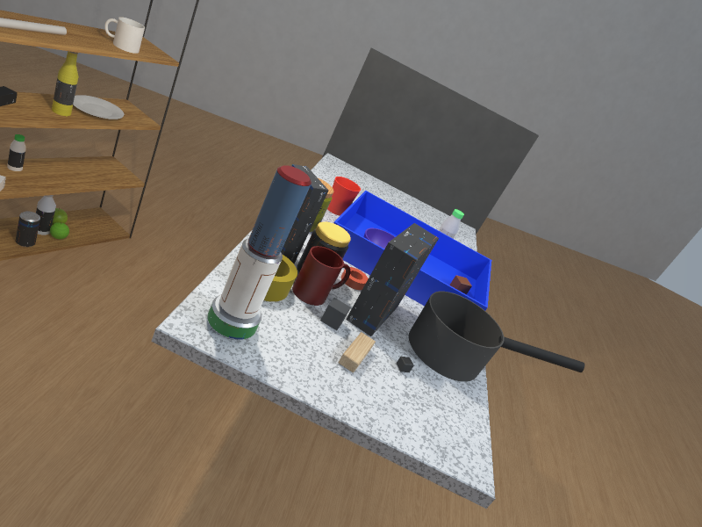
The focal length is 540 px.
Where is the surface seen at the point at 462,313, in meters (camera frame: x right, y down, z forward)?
(0.242, 0.108, 1.168)

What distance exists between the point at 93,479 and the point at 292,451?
2.002 ft

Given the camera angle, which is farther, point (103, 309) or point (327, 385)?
point (103, 309)

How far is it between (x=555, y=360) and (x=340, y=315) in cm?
44.2

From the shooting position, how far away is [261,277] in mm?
825

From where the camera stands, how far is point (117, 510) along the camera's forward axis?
1.381 meters

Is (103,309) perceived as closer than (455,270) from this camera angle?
No

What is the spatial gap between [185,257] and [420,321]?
1612mm

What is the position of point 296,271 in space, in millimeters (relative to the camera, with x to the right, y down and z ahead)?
(-106, 16, 1036)

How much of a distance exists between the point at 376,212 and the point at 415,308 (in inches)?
15.22

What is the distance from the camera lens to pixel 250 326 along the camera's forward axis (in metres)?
0.868

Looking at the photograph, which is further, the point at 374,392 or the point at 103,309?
the point at 103,309

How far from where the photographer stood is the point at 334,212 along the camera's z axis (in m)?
1.465

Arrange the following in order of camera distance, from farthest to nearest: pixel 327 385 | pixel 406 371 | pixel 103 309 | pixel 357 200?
pixel 103 309 → pixel 357 200 → pixel 406 371 → pixel 327 385

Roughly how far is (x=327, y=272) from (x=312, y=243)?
0.324ft

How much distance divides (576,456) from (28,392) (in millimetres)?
2233

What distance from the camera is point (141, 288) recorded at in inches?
83.45

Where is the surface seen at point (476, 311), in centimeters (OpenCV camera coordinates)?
(26.9, 10.3, 115.5)

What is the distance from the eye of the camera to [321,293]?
104.5cm

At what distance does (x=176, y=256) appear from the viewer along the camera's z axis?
2398 millimetres

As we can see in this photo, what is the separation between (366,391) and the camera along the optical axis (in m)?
0.912

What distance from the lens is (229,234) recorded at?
275.0cm

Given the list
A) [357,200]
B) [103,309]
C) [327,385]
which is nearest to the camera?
[327,385]
